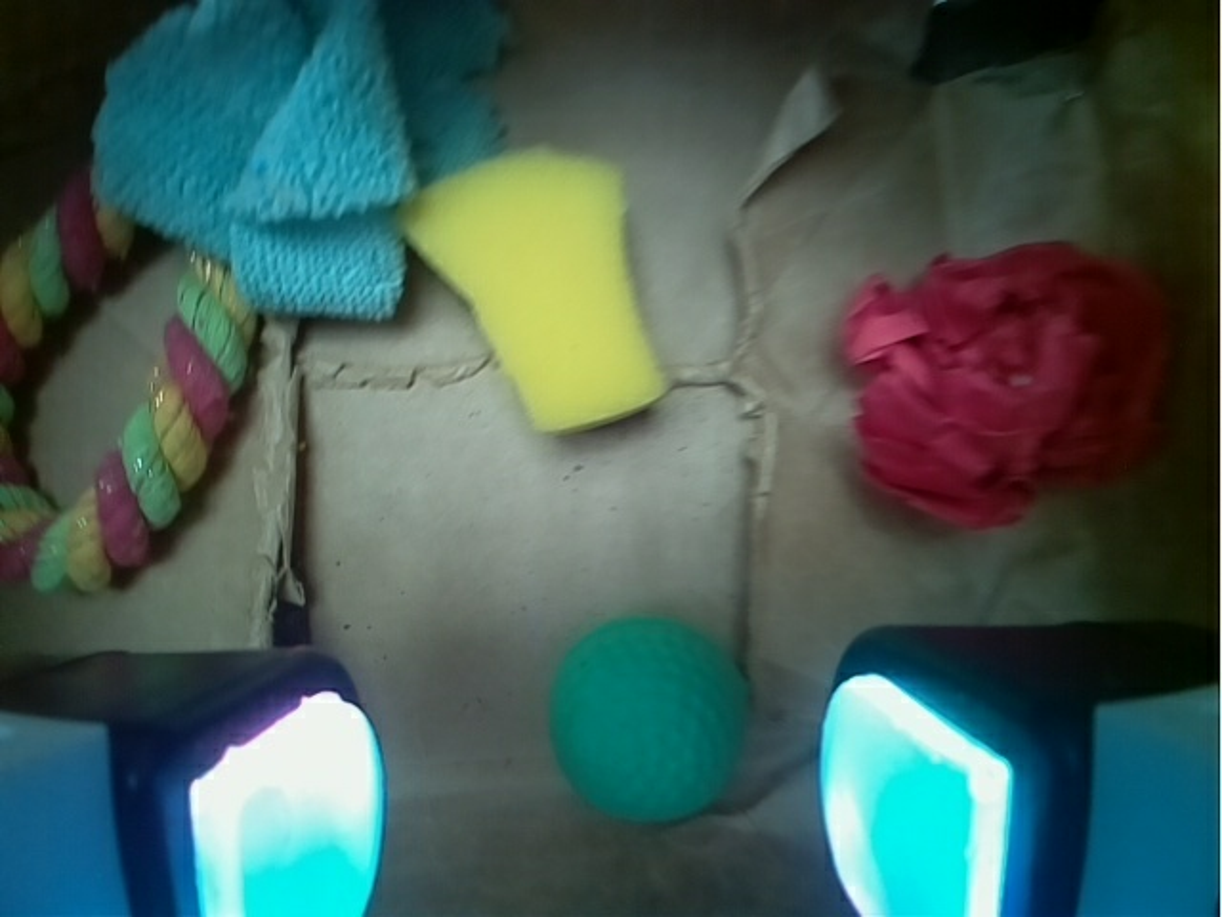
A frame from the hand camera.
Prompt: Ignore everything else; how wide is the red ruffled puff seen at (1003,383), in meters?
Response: About 0.05 m across.

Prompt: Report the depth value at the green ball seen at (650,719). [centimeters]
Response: 11 cm or so.

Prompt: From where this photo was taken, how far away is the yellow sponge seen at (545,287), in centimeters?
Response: Around 12 cm.

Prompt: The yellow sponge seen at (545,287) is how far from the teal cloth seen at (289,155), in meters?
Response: Roughly 0.05 m in a straight line.

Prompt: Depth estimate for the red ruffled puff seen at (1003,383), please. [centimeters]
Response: The red ruffled puff seen at (1003,383) sits about 10 cm away.

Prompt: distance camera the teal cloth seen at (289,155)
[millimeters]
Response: I'd estimate 102 mm.

